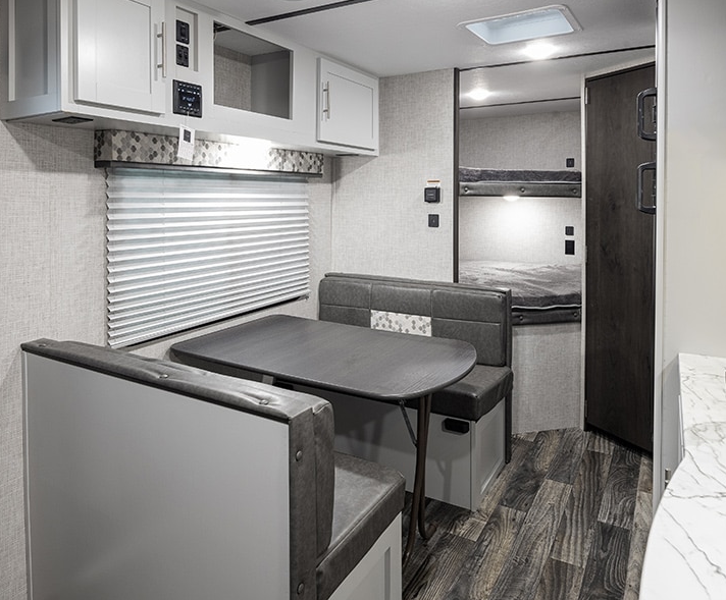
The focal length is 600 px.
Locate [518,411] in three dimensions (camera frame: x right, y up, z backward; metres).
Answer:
(0.96, -0.68, -3.70)

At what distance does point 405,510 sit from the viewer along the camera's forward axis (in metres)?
2.81

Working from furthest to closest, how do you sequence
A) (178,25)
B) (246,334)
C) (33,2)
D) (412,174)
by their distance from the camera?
1. (412,174)
2. (246,334)
3. (178,25)
4. (33,2)

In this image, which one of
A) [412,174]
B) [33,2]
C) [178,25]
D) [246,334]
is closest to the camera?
[33,2]

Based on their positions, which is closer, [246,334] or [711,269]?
[711,269]

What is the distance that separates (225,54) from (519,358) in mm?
2389

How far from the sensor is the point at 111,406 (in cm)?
179

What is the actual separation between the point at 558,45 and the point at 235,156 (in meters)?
1.70

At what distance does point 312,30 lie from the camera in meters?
2.67

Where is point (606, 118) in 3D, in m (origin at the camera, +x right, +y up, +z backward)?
(1.37, 1.03, -3.38)

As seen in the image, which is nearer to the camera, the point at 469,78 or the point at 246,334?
the point at 246,334

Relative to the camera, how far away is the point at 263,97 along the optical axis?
119 inches

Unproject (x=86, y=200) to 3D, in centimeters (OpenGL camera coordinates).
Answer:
(-105, 38, -223)

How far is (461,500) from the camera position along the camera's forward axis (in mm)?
2836

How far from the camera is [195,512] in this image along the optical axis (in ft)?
5.23

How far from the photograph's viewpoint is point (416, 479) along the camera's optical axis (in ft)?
8.03

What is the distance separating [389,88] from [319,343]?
1781 millimetres

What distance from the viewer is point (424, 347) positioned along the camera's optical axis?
2672mm

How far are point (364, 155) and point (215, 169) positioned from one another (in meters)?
1.11

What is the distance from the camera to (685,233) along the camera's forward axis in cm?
204

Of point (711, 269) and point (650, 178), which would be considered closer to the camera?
point (711, 269)

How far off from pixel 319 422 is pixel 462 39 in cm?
212

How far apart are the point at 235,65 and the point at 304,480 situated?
7.42ft
